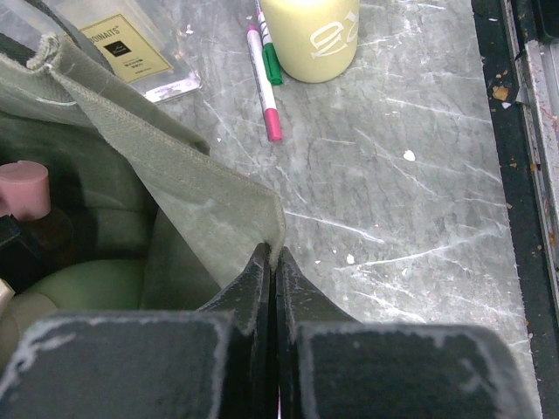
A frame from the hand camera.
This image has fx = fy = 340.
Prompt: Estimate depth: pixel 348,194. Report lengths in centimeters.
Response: Roughly 31.0cm.

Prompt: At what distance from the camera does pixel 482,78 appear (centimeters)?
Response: Roughly 30.4cm.

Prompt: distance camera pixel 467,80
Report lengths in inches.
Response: Roughly 12.0in.

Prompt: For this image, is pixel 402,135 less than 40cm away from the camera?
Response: Yes.

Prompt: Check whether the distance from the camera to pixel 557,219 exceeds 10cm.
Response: Yes.

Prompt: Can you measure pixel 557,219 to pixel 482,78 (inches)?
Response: Roughly 5.4in.

